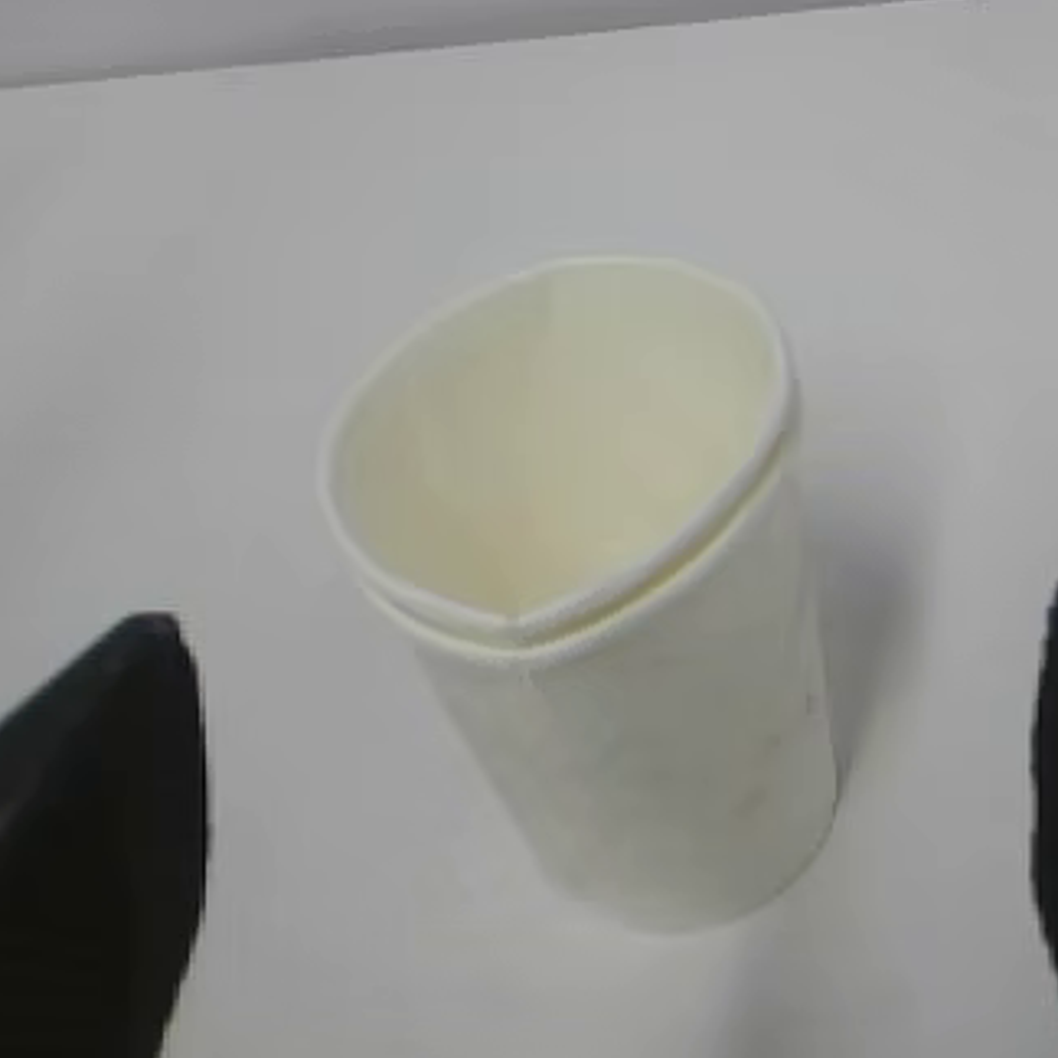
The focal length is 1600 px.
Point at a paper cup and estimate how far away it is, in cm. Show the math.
Pixel: (563, 494)
Opposite edges: (542, 268), (607, 908)
Span in the image = sqrt((607 - 542)**2 + (908 - 268)**2) = 643 px
Actual span ~ 10.1 cm
Distance from the camera = focal length * actual span / span in the image = 1600 * 10.1 / 643 = 25.1 cm
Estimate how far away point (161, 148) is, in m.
0.527
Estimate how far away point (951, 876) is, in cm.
25.4
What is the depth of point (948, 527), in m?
0.314
